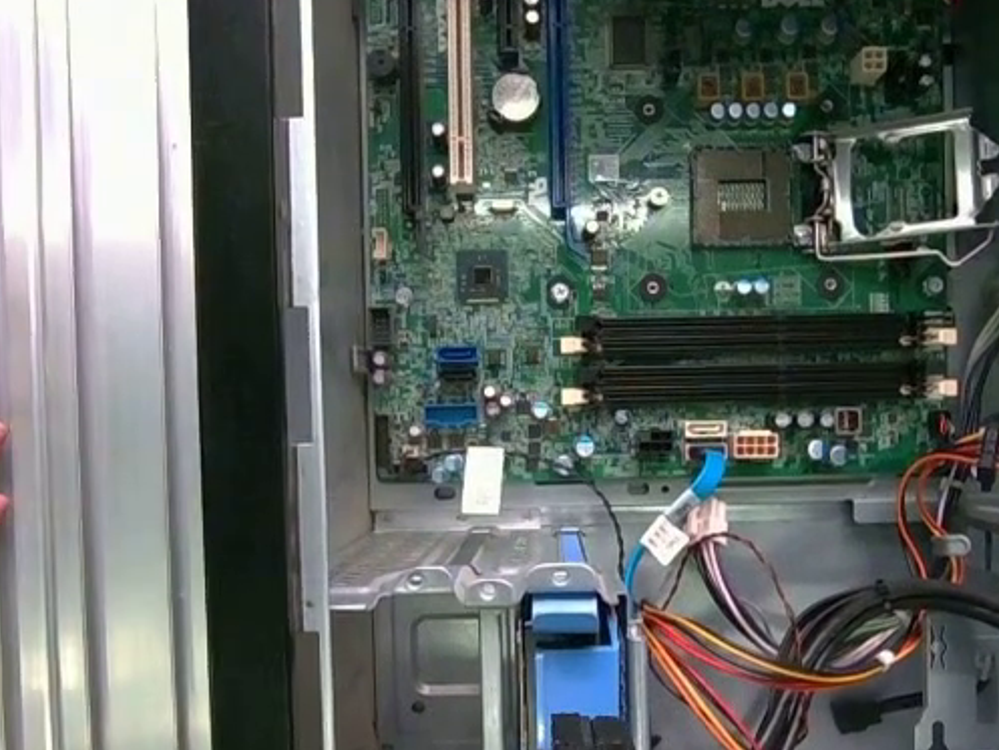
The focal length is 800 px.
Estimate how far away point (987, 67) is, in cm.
31.3
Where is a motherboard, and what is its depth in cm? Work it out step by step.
Location: (650, 212)
Edge pixels: (368, 216), (969, 212)
Size in pixels = √((969 − 368)² + (216 − 212)²) = 601 px
True size ≈ 24.3 cm
Depth = focal length × true size ÷ size in pixels = 800 × 24.3 ÷ 601 = 32.3 cm
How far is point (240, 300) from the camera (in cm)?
18.1
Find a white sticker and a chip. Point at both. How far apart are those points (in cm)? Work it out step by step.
White sticker: pixel (485, 461), depth ≈ 28.2 cm
Chip: pixel (738, 185), depth ≈ 33.4 cm
Offset across the image ≈ 15.4 cm
Depth offset = 33.4 − 28.2 = 5.2 cm
Total distance = √(offset across the image² + depth offset²) = √(15.4² + 5.2²) = 16.3 cm
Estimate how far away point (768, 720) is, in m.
0.291
